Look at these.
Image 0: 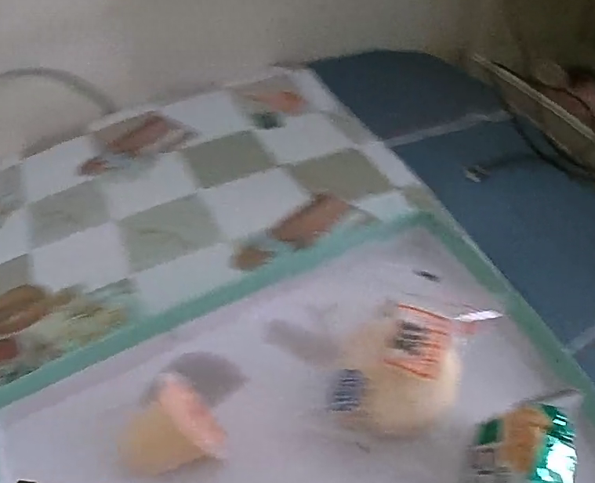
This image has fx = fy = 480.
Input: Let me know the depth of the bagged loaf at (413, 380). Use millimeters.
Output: 198 mm.
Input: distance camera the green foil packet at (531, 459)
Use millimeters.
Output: 160 mm.
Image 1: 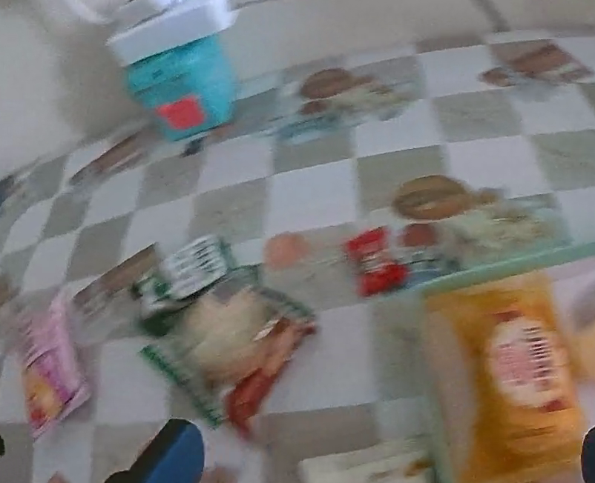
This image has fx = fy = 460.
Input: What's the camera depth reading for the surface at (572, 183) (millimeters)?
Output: 264 mm.
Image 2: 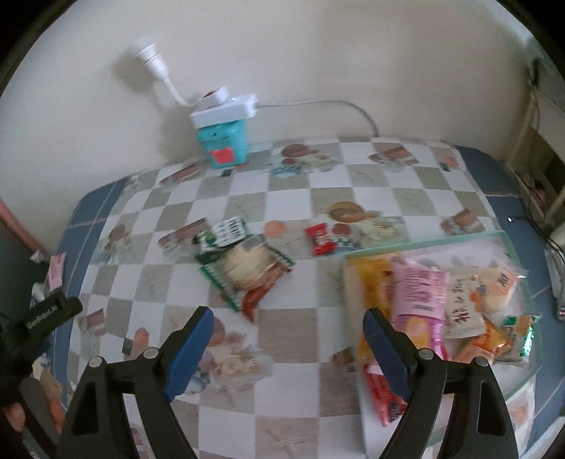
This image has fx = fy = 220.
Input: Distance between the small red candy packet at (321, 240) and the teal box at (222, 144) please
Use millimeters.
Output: 237 mm.
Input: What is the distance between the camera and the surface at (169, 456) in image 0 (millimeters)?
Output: 187 mm.
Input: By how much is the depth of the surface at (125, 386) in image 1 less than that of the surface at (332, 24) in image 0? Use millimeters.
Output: 210 mm.
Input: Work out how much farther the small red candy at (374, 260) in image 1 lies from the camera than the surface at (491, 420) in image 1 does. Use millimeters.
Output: 88 mm.
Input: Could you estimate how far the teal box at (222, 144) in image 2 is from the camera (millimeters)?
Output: 330 mm.
